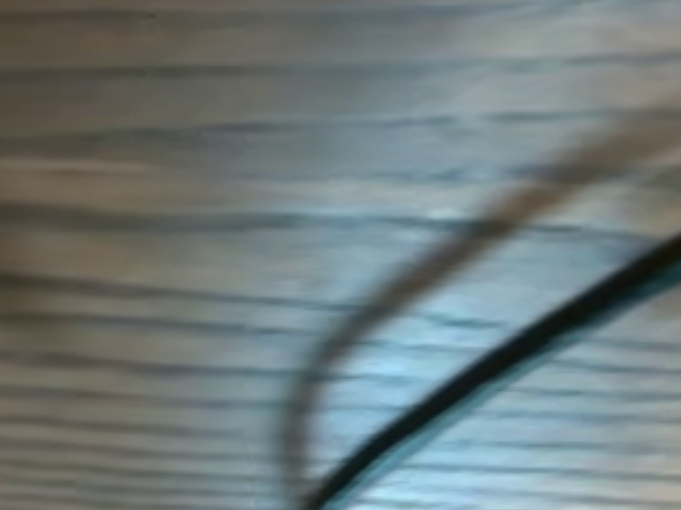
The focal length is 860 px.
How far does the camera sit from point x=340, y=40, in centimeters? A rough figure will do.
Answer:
9cm
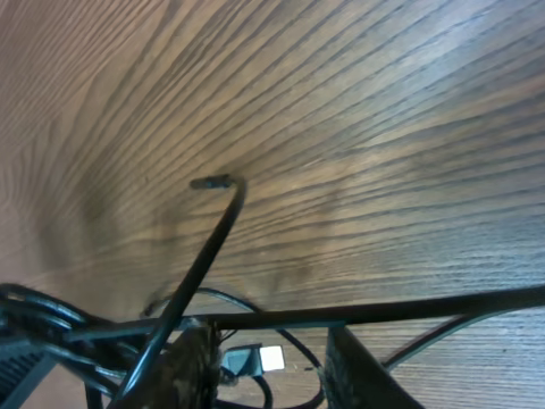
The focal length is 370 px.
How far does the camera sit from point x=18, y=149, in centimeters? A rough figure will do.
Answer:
37cm
